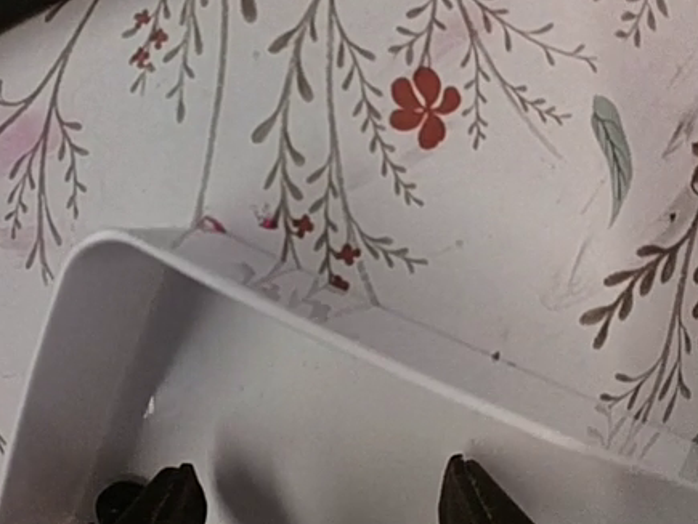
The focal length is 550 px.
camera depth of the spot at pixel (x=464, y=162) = 10.0 cm
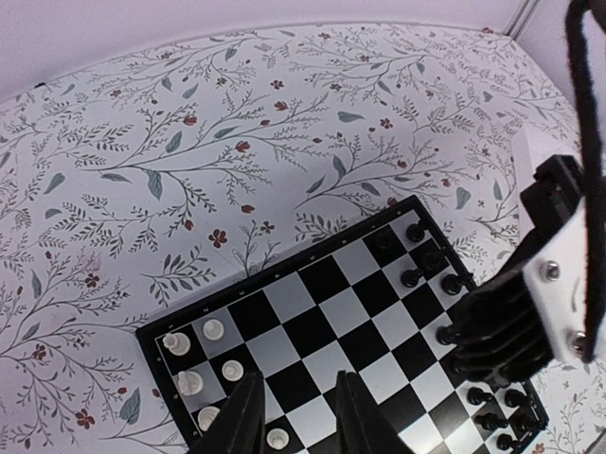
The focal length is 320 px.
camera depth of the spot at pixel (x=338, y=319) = 24.6 cm
